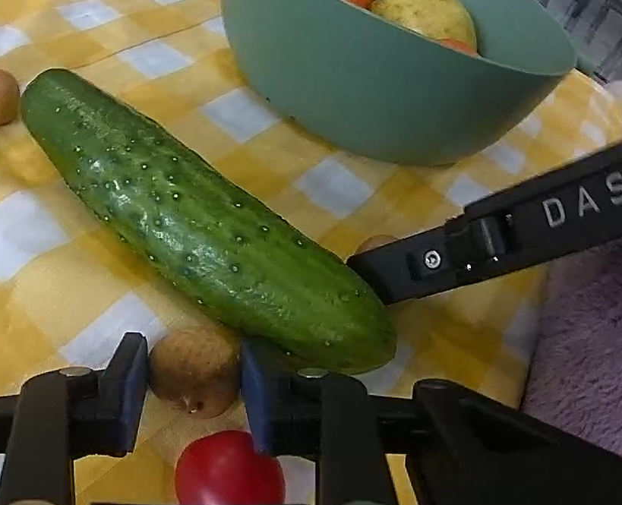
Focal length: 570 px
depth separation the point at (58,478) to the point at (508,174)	248 mm
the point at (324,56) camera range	213 mm
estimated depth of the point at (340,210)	241 mm
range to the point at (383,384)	191 mm
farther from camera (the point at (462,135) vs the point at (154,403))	The point at (462,135)
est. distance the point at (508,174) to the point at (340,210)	129 mm
